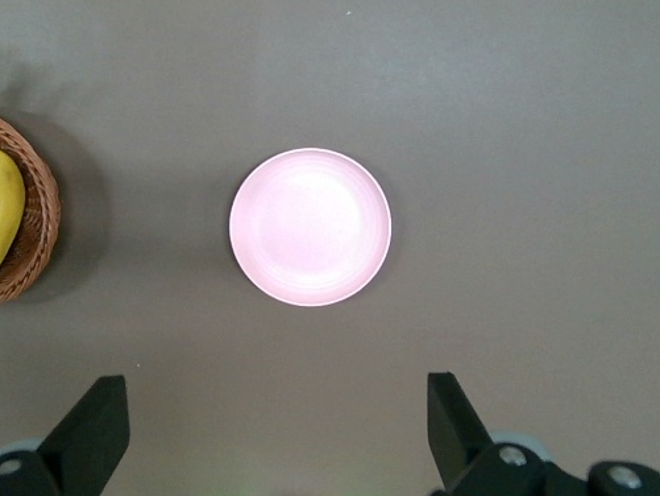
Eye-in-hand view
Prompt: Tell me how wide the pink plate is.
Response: 195 millimeters.

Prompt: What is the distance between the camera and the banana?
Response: 589 millimeters.

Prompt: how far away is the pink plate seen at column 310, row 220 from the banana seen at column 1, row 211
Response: 362 millimeters.

